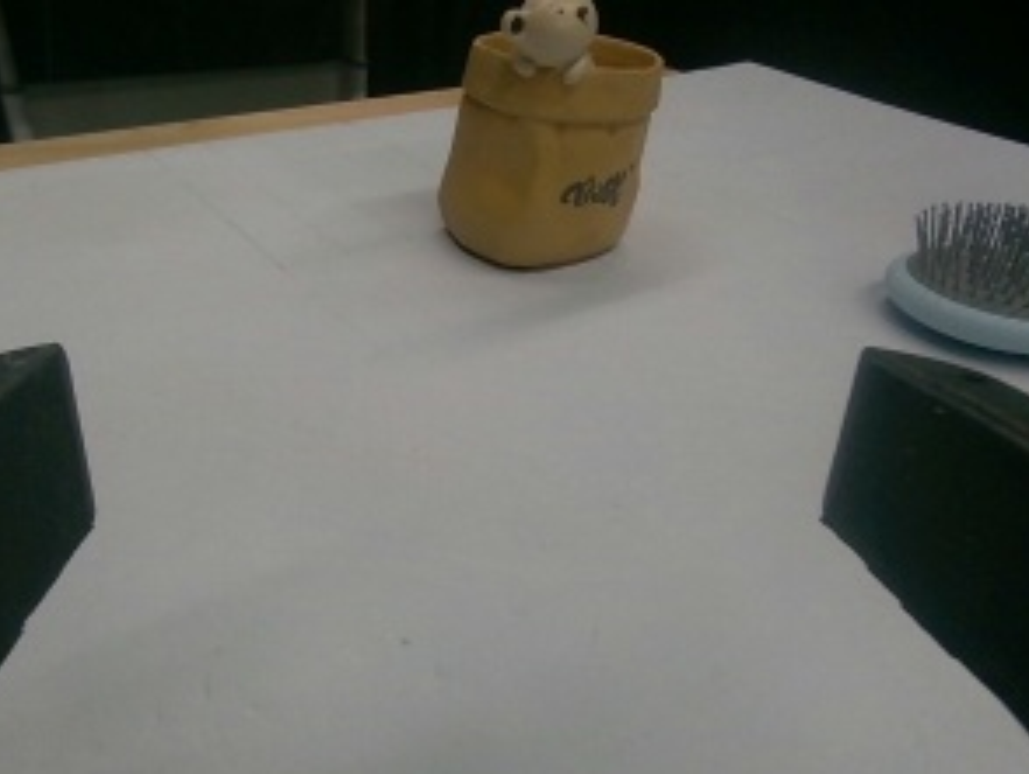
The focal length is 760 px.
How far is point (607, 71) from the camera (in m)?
0.275
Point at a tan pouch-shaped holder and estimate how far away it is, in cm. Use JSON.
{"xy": [544, 148], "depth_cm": 28.3}
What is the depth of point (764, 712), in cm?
15.9
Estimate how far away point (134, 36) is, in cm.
154.7
